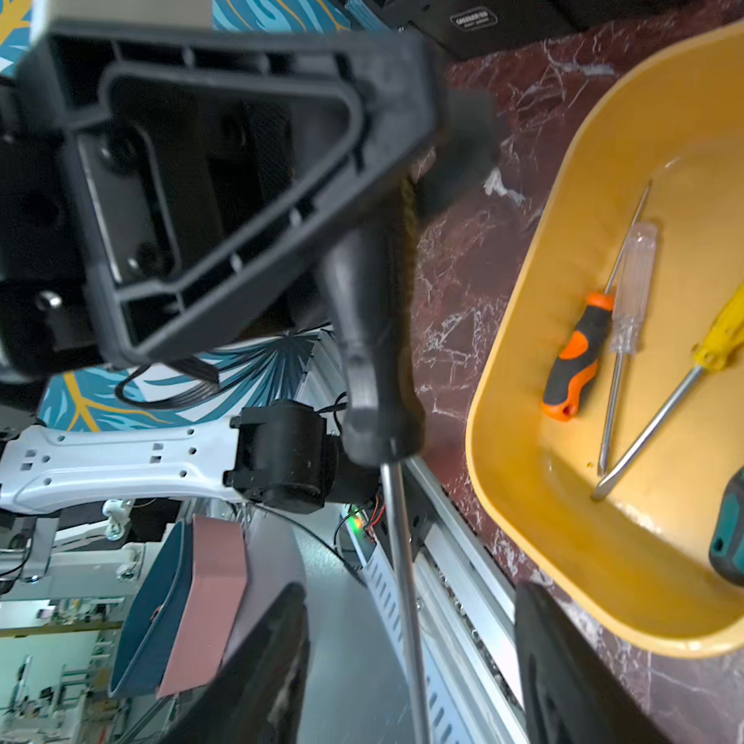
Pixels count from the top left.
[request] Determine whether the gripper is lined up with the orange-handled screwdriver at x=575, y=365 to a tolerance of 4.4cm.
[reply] No
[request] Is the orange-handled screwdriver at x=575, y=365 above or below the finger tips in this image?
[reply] Above
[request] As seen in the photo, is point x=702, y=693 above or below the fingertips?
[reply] Below
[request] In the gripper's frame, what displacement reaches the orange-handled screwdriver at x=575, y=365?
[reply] 10.3cm right, 2.7cm down, 17.1cm forward
